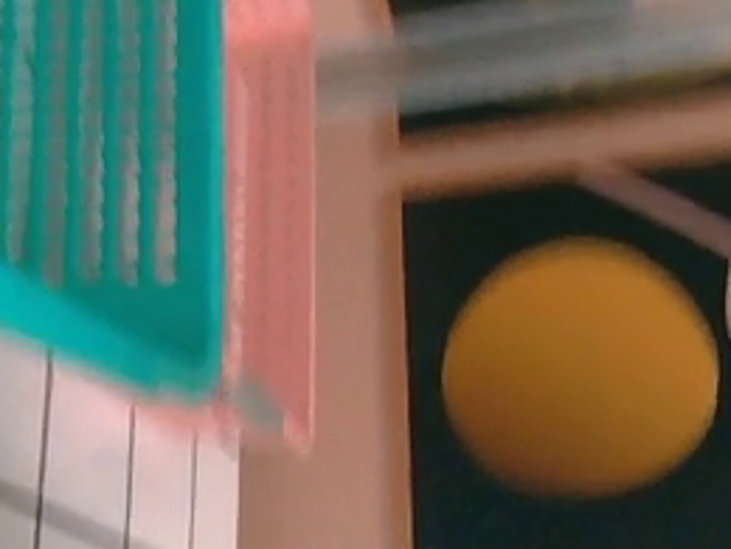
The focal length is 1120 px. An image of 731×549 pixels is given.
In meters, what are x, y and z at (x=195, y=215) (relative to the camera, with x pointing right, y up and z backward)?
(-0.062, 0.021, -0.403)

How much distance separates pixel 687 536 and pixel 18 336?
1.998 feet

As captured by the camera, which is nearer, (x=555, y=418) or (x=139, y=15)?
(x=139, y=15)

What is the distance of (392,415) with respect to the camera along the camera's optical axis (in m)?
0.824

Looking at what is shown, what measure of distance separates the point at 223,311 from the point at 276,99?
33.5cm

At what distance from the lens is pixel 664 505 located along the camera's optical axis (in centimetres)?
77.3

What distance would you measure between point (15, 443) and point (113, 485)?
0.106 meters

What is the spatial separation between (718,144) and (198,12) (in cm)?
53.7

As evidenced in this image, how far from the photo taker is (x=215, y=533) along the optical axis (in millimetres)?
698

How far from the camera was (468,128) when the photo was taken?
906mm

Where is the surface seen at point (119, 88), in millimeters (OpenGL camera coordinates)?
(-93, 70, -420)

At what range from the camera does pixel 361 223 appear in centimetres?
89.0

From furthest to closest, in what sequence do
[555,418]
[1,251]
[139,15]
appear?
1. [555,418]
2. [139,15]
3. [1,251]

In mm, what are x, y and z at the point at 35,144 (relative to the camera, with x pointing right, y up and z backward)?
(-125, 50, -414)

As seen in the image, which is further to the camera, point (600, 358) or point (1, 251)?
point (600, 358)

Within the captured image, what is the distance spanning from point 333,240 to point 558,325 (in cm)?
18.1

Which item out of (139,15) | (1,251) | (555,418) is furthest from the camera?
(555,418)

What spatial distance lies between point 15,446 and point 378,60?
542mm

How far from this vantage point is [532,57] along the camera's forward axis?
2.940ft

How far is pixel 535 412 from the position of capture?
810 mm

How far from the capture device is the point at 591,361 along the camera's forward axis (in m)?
0.818

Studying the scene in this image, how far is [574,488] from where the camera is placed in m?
0.785
